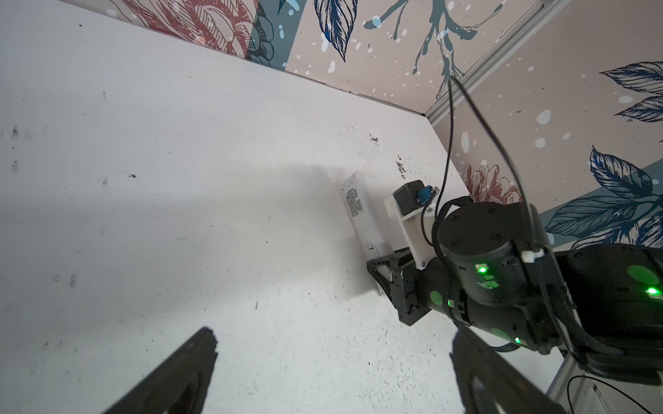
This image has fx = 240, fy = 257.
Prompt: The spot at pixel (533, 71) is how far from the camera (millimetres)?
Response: 637

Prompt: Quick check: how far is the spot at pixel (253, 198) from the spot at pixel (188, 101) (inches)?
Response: 6.6

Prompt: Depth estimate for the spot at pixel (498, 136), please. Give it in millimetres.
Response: 712

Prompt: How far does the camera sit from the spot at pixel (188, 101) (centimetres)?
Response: 35.2

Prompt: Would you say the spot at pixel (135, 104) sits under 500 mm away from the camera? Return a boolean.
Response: True

